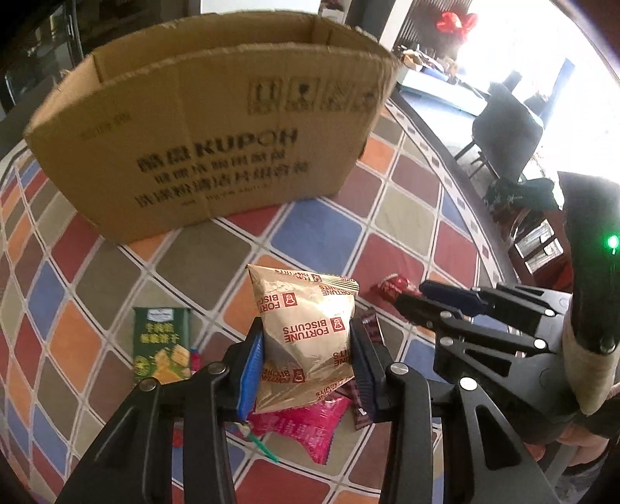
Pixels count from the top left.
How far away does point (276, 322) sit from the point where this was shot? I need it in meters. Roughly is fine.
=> 0.11 meters
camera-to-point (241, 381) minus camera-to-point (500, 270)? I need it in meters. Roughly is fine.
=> -0.17 meters
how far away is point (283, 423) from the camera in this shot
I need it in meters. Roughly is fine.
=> 0.13 meters
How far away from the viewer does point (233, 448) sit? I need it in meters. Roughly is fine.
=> 0.13 meters
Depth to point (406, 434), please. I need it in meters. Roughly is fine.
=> 0.05 meters
